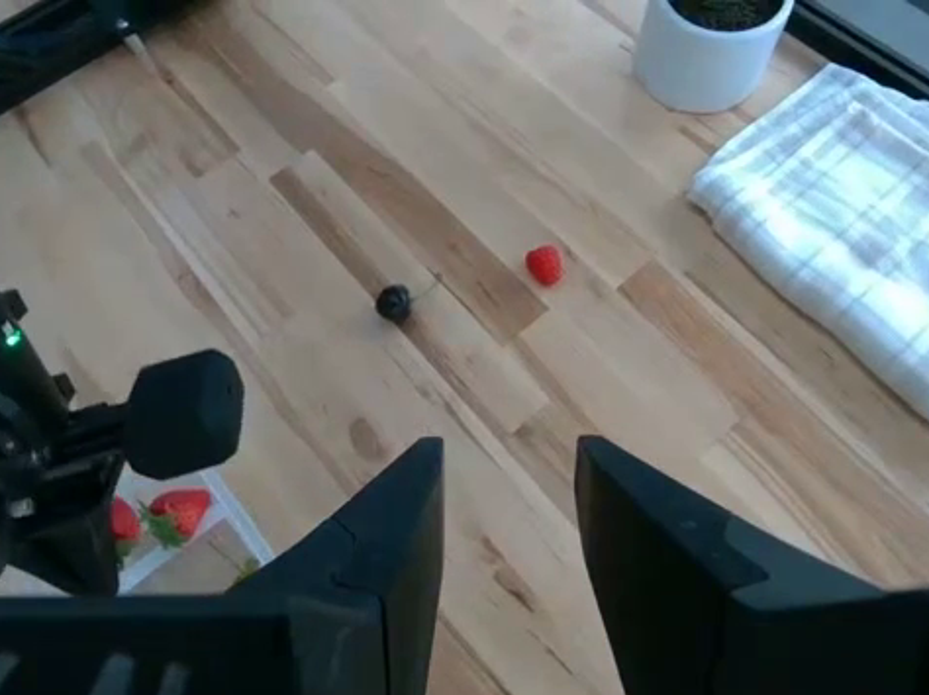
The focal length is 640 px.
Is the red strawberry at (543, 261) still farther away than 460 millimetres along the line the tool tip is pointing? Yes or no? no
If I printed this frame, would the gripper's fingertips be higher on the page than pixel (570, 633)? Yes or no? yes
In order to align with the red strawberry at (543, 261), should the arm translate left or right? right
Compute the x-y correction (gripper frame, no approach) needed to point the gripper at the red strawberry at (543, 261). 47 millimetres to the right; 38 millimetres down
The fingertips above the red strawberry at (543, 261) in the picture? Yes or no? no
